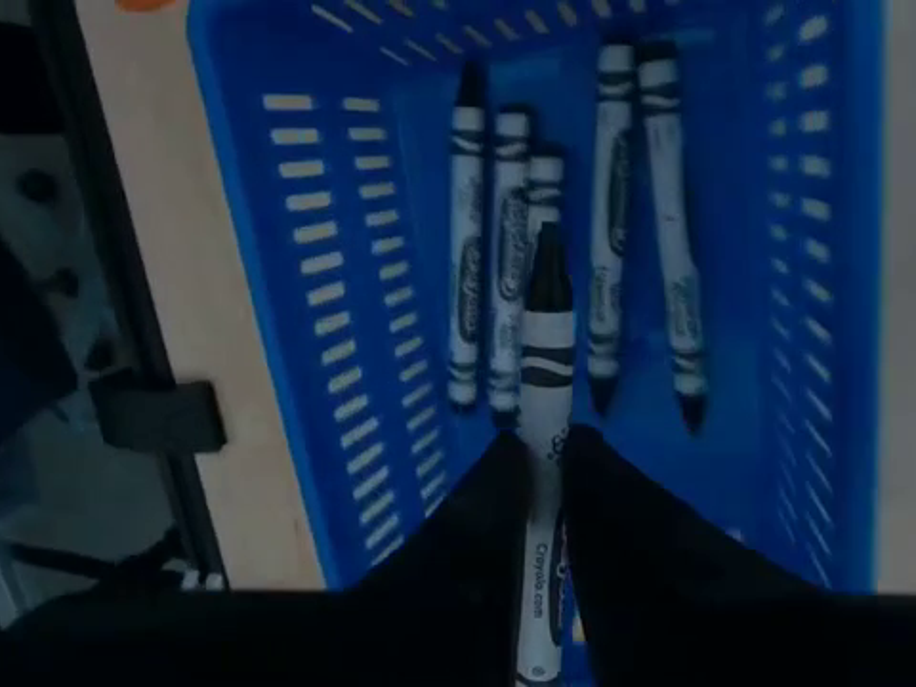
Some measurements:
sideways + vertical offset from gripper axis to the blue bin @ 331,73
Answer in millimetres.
The alignment correction needed for the blue bin @ 331,73 in the gripper's frame is 46 mm left and 64 mm up.
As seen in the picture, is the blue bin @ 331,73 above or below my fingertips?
In the picture, the blue bin @ 331,73 is above the fingertips.
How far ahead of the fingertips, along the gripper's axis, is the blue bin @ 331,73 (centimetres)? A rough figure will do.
6 cm ahead.
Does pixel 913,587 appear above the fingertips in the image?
No.
